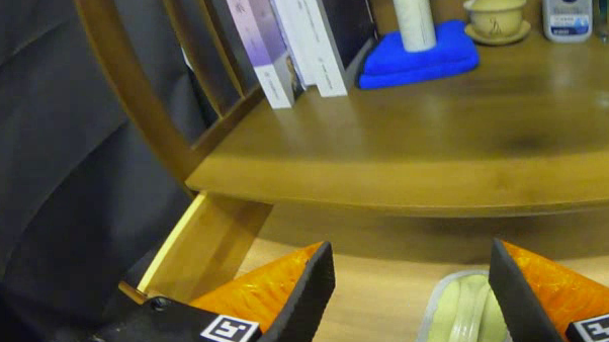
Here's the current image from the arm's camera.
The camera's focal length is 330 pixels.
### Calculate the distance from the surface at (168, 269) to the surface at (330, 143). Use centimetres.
Around 22.2 centimeters

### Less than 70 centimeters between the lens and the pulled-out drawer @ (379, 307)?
Yes

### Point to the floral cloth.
Not visible

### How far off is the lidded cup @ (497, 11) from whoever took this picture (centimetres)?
Around 28.5 centimeters

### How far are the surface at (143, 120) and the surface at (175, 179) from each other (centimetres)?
Around 8.0 centimeters

